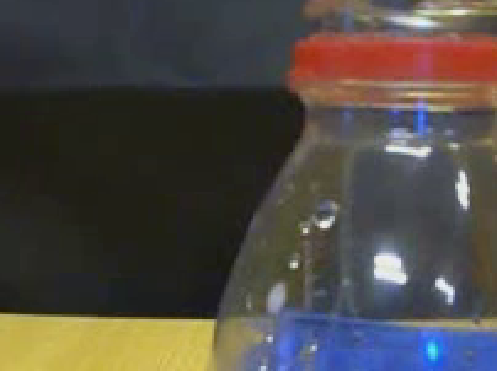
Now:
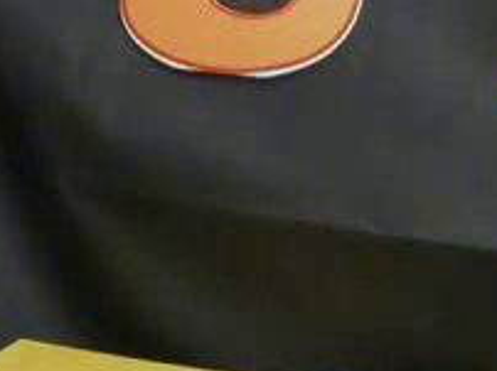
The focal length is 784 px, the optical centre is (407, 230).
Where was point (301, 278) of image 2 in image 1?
[103, 172]
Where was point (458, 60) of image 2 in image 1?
out of view
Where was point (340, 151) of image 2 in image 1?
out of view
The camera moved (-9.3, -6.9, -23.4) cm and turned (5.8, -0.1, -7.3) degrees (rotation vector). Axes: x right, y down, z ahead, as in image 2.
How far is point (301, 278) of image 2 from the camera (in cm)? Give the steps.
In image 1: (103, 172)
Lens distortion: too large to triangulate
Depth ≈ 71.3 cm
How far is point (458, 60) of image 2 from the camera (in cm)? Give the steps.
In image 1: out of view, so can't triangulate
Depth ≈ 69.4 cm
